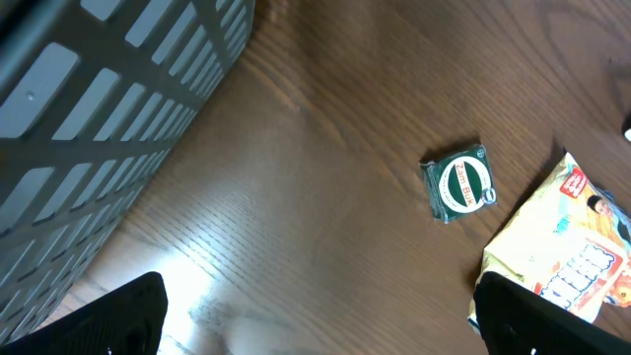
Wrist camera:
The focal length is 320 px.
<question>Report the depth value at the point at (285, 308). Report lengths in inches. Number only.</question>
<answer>12.8</answer>
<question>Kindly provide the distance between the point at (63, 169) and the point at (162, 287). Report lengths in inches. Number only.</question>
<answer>2.7</answer>
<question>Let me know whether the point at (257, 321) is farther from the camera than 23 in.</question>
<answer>No</answer>
